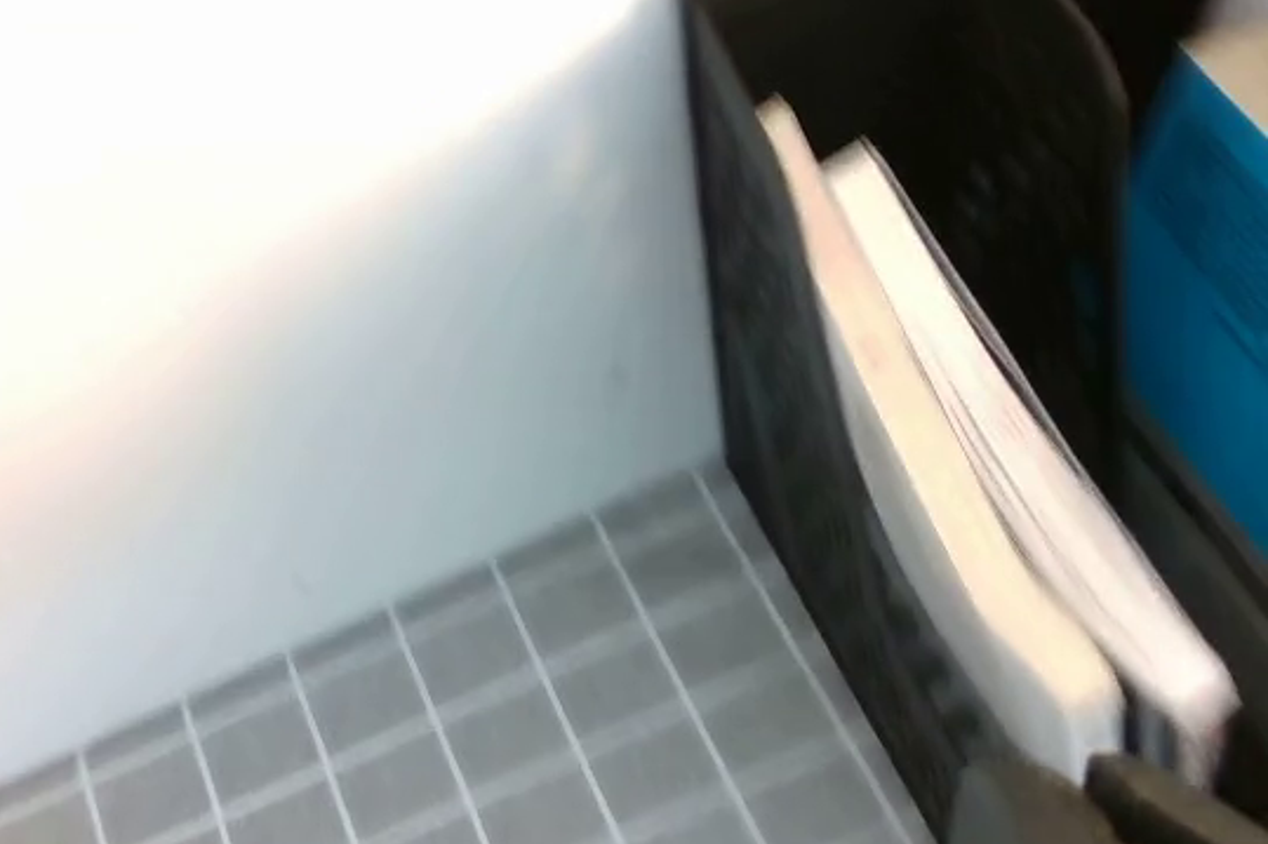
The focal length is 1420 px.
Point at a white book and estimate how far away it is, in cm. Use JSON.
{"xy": [1062, 520], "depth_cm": 35.0}
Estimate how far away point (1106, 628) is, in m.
0.336
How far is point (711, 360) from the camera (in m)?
0.590
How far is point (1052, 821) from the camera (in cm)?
9.7
